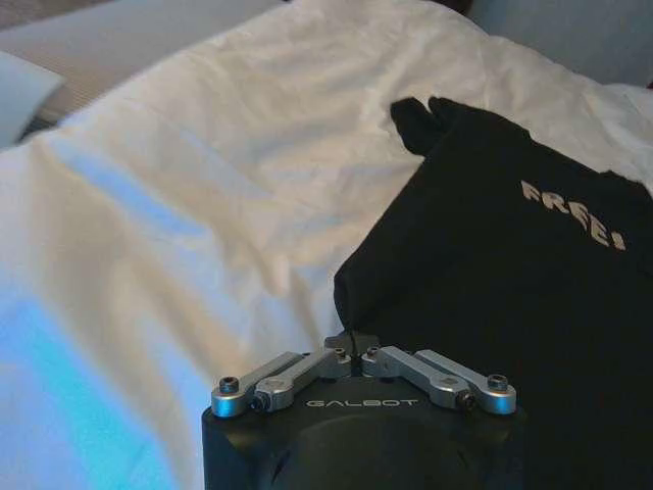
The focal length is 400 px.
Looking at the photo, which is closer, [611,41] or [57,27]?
[57,27]

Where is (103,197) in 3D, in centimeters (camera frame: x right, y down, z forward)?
(-17.2, -4.0, 30.6)

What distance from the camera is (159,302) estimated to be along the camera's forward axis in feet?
0.919

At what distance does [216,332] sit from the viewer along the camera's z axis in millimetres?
284

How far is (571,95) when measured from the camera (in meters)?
1.138

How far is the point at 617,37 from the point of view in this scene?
2.973 metres

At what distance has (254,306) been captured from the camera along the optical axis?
307mm

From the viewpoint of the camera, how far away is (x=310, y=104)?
55.7 cm

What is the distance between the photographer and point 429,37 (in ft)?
3.365

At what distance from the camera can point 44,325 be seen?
230 mm

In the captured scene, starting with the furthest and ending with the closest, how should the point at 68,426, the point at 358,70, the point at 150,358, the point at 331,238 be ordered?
the point at 358,70 > the point at 331,238 > the point at 150,358 > the point at 68,426

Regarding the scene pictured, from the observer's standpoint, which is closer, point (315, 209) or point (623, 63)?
point (315, 209)

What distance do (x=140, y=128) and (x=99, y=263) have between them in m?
0.147

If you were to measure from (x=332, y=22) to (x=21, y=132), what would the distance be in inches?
23.67

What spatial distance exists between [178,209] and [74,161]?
85 millimetres

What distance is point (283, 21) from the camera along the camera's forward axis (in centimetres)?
72.1

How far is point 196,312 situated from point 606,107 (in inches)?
52.07

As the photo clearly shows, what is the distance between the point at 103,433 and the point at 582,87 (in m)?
1.571

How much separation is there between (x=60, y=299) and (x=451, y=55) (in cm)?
99.6

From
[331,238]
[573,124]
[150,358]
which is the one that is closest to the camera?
[150,358]

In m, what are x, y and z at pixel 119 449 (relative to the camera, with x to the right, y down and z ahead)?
(-0.114, 0.109, 0.219)

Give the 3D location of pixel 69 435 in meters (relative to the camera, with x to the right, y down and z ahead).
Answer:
(-0.138, 0.099, 0.214)

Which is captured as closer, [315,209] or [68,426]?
[68,426]
